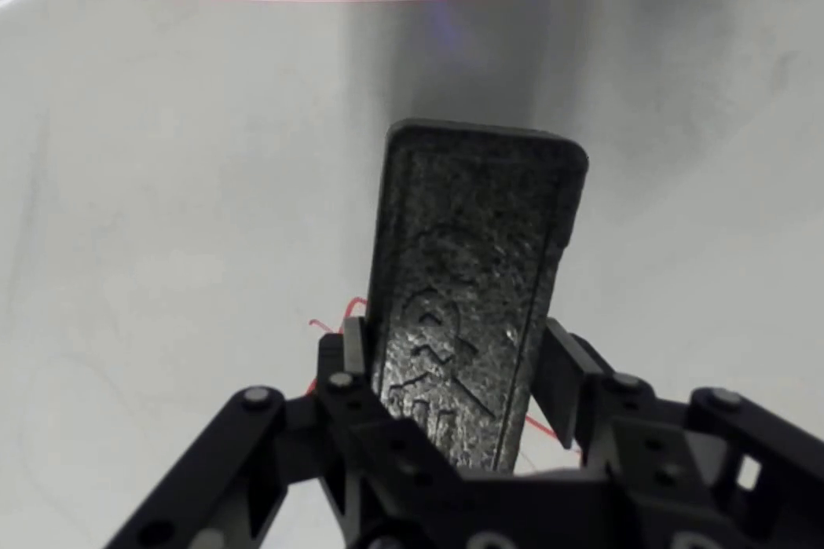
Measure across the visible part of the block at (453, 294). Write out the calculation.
Physical size ≈ 5.0 cm
Opposite edges: (370, 284), (548, 306)
Size in pixels = √((548 − 370)² + (306 − 284)²) = 179 px
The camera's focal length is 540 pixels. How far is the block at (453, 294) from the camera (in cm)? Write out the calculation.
Depth = focal length × physical size / size in pixels = 540 × 5.0 / 179 = 15.1 cm
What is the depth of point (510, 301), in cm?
15.1
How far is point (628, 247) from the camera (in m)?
0.214
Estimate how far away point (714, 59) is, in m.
0.198
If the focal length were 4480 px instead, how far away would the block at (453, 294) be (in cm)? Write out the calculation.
Depth = focal length × physical size / size in pixels = 4480 × 5.0 / 179 = 125.1 cm
